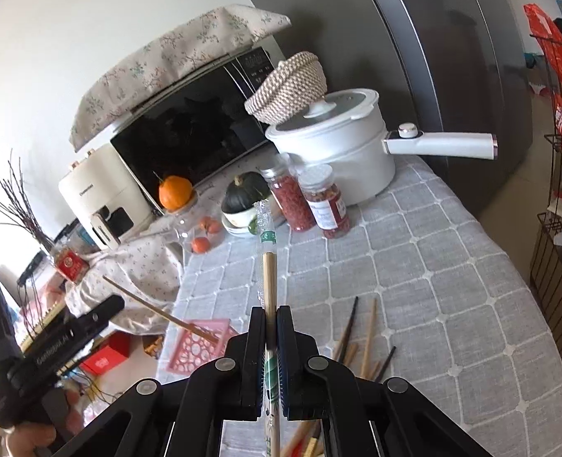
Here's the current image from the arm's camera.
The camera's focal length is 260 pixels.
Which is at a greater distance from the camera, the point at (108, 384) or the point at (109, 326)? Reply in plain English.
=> The point at (108, 384) is deeper.
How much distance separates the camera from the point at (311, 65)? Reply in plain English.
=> Approximately 15.3in.
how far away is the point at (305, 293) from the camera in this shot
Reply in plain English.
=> Maybe 14.9in.
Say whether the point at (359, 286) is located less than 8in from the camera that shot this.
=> no
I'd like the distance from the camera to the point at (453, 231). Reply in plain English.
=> 12.8in, roughly.
